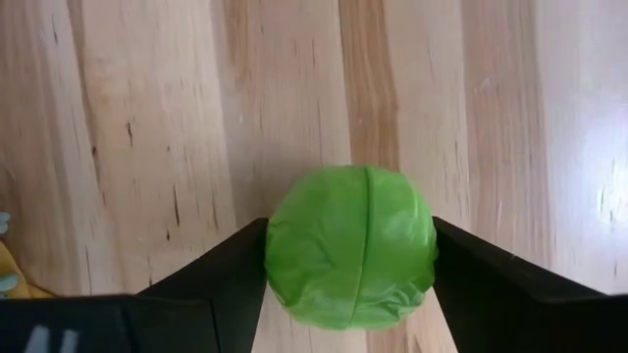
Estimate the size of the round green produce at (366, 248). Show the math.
Physical size ≈ 4.8 cm
Edge pixels: (266, 248), (437, 248)
Size in the image = 437 - 266 = 171 px
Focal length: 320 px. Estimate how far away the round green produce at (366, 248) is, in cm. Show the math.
Depth = focal length * physical size / size in the image = 320 * 4.8 / 171 = 9.0 cm
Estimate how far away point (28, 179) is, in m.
0.109
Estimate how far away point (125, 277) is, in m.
0.116
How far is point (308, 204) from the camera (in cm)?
9.0
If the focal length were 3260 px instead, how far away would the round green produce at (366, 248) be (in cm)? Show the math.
Depth = focal length * physical size / size in the image = 3260 * 4.8 / 171 = 91.5 cm
